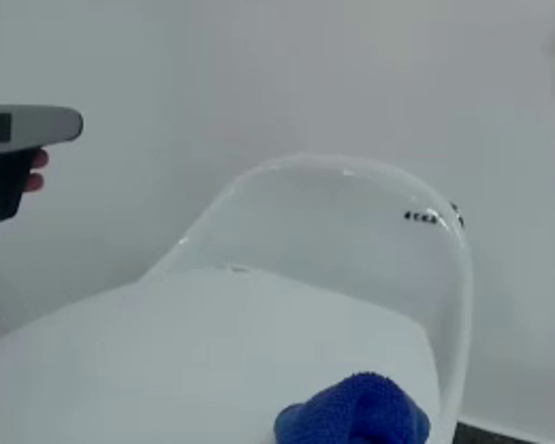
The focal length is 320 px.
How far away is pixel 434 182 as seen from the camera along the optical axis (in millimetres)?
631

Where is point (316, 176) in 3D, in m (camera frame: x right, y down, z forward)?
(0.056, -0.067, 0.473)

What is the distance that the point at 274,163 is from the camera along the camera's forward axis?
50.7 centimetres

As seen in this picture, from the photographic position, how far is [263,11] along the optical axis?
2.623 ft

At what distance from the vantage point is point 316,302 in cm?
35.2

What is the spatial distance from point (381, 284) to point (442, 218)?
117mm

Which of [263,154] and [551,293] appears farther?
[263,154]

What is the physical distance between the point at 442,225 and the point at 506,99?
0.404 m

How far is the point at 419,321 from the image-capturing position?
1.119 ft

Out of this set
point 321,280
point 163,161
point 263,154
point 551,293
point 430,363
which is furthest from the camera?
point 163,161

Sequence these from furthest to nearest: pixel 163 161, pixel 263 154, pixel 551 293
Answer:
pixel 163 161
pixel 263 154
pixel 551 293

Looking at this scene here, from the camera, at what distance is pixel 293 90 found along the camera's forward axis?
77.3 cm

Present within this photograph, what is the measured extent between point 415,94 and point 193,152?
1.945 ft

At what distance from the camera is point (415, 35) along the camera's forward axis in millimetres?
633

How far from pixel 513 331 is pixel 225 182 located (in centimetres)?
79.7

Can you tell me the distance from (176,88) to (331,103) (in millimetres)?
478

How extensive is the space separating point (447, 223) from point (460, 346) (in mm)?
163

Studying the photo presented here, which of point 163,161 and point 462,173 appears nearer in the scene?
point 462,173

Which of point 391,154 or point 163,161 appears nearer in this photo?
point 391,154

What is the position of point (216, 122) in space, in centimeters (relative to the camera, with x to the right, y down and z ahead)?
(-16.3, -26.4, 88.3)

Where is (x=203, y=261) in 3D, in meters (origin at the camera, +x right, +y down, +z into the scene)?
(-0.107, 0.055, 0.469)

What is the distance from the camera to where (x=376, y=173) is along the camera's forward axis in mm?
435

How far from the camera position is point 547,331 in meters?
0.515
